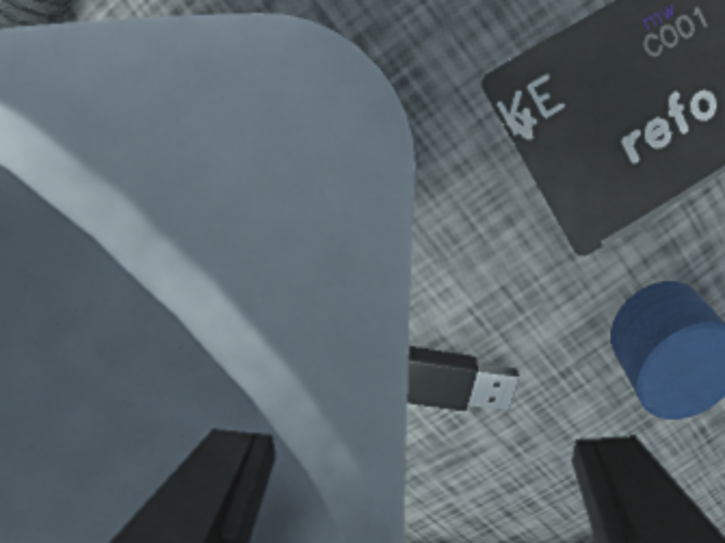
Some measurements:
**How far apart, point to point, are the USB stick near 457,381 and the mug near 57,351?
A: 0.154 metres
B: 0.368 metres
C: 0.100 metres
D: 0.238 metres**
C: 0.100 metres

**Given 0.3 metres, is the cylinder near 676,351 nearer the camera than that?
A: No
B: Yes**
B: Yes

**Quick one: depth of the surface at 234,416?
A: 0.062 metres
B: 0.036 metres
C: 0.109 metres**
C: 0.109 metres

